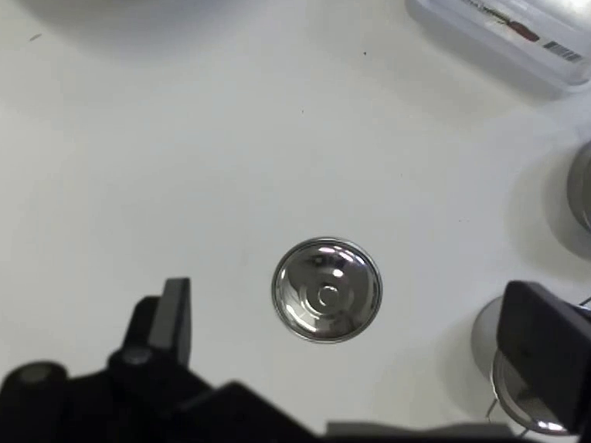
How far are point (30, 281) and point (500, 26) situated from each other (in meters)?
0.45

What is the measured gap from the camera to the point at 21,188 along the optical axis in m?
0.50

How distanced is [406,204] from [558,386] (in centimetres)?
35.5

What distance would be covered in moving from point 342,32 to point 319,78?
4.1cm

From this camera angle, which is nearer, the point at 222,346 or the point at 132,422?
the point at 132,422

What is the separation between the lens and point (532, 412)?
44.5 cm

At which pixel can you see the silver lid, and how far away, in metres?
[326,297], 0.498 metres

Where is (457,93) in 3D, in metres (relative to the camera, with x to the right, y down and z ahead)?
(0.131, -0.104, 0.482)

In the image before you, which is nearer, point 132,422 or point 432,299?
point 132,422

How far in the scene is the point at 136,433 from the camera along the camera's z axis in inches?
4.35

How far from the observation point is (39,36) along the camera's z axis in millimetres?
486

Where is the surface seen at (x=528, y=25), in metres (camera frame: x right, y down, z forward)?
(0.173, -0.147, 0.450)

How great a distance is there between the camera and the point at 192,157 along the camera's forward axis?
1.606 ft

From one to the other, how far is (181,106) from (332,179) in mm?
144

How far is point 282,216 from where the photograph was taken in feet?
1.61

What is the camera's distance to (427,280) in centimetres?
49.5

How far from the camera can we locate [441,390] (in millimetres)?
507
